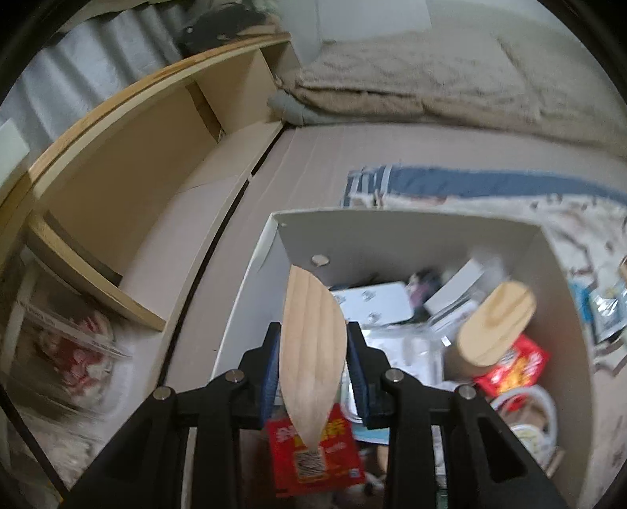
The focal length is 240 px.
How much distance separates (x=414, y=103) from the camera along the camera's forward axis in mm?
494

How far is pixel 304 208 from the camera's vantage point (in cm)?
40.4

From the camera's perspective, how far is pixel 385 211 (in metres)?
0.192

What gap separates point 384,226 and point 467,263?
0.090 meters

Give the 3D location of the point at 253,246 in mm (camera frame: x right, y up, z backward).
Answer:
(-95, 13, -378)

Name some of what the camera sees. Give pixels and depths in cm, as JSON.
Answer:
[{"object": "red packet", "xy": [314, 457], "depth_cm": 12.4}, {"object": "rounded wooden block", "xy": [495, 326], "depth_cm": 13.9}, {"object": "white box", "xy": [394, 231], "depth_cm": 20.7}]

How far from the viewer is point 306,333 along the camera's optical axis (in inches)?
4.29

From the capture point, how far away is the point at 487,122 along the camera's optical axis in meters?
0.450

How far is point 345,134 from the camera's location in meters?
0.553

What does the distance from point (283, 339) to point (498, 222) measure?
0.201m

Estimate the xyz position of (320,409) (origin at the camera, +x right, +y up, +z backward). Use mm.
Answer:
(3, -63, -85)

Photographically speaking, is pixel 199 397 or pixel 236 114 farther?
pixel 236 114

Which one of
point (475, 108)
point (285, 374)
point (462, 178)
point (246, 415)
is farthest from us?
point (475, 108)

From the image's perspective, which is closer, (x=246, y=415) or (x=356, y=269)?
(x=246, y=415)

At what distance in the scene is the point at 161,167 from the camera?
0.528 meters

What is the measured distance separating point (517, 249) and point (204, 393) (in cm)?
26.8

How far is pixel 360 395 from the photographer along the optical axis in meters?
0.074

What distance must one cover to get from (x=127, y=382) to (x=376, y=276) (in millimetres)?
379
